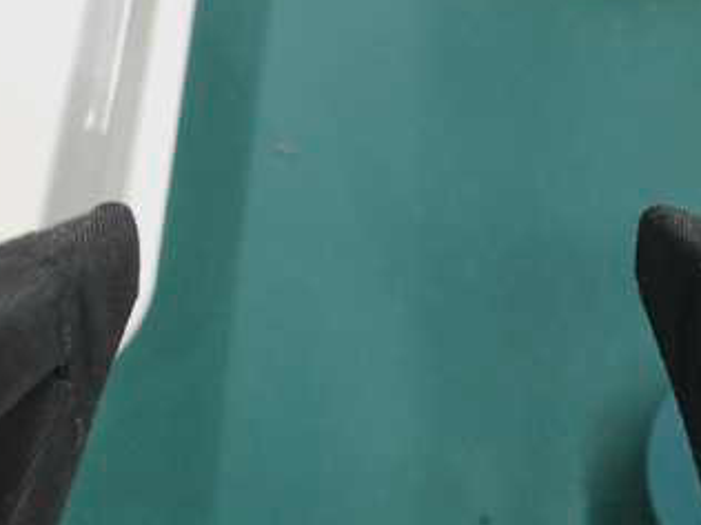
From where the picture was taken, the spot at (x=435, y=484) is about 342mm away.
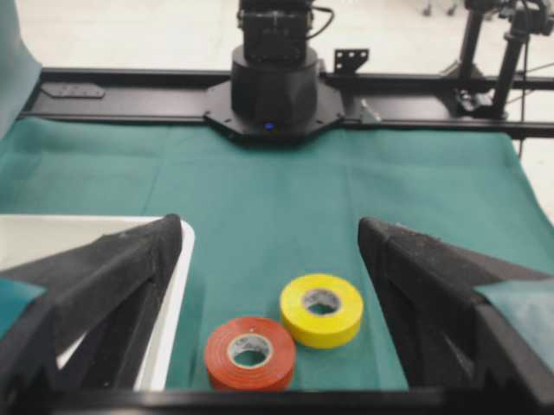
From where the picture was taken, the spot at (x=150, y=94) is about 876mm away.
